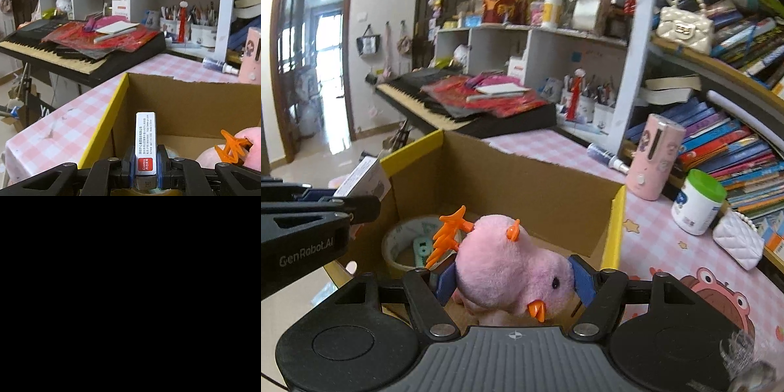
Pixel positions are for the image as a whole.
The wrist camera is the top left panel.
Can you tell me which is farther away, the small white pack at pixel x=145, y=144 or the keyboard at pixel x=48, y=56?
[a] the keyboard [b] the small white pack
[a]
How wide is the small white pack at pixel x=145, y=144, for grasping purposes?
0.014 m
